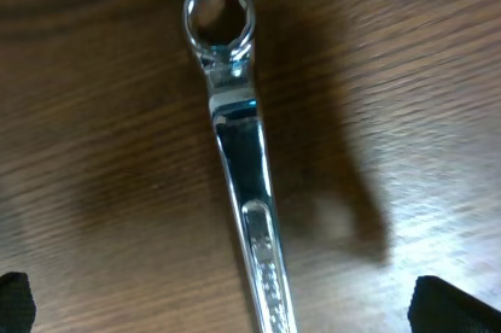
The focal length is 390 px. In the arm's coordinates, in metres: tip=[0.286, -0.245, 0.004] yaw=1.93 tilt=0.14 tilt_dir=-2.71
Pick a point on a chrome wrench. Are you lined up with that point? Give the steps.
Chrome wrench: pixel (243, 179)
Going straight down, the gripper lands at: (221, 261)
Gap right in the image ≈ 0.005 m
Gap up in the image ≈ 0.026 m
Image right, in the arm's axes = (cos(yaw), sin(yaw)) = (cos(1.93), sin(1.93)) = (-0.352, 0.936)
Image up, in the arm's axes = (-sin(yaw), cos(yaw)) = (-0.936, -0.352)
Move = gap right × image right + gap up × image up = 0.005 × (-0.352, 0.936) + 0.026 × (-0.936, -0.352) = (-0.026, -0.004) m
Target = tip + move = (0.286, -0.245) + (-0.026, -0.004) = (0.260, -0.249) m
Length of the move = √((-0.026)² + (-0.004)²) = 0.026 m
Lined up (within 0.02 m)? 0.026 ≥ 0.02, so no
